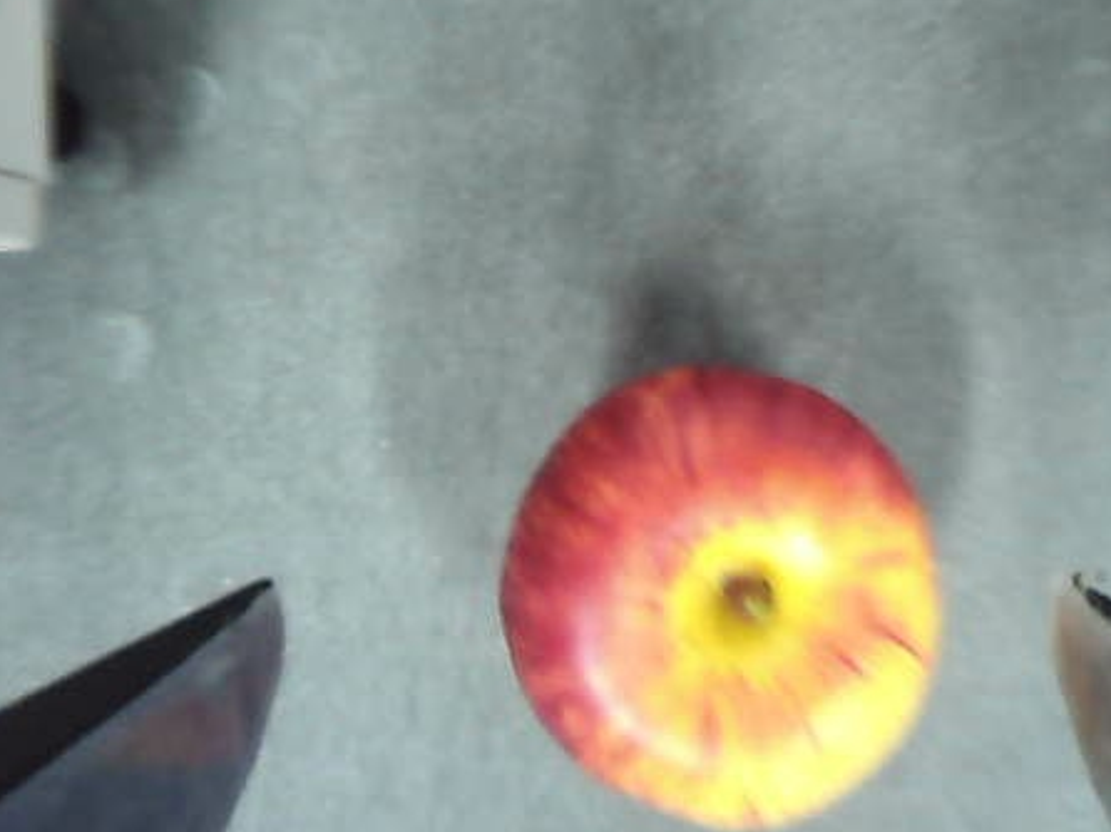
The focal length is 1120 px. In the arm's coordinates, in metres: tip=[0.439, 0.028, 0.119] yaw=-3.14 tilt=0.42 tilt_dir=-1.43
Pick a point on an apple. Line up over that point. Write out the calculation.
Apple: pixel (726, 592)
Going straight down, the gripper lands at: (694, 574)
Gap right in the picture ≈ 0.005 m
Gap up in the picture ≈ -0.003 m
Picture right, in the arm's axes = (cos(yaw), sin(yaw)) = (cos(-3.14), sin(-3.14)) = (-1.000, -0.002)
Picture up, in the arm's axes = (-sin(yaw), cos(yaw)) = (0.002, -1.000)
Move = gap right × picture right + gap up × picture up = 0.005 × (-1.000, -0.002) + (-0.003) × (0.002, -1.000) = (-0.005, 0.003) m
Target = tip + move = (0.439, 0.028) + (-0.005, 0.003) = (0.434, 0.031) m
Distance to move = √((-0.005)² + 0.003²) = 0.006 m
Already lined up (within 0.02 m)? 0.006 < 0.02, so yes
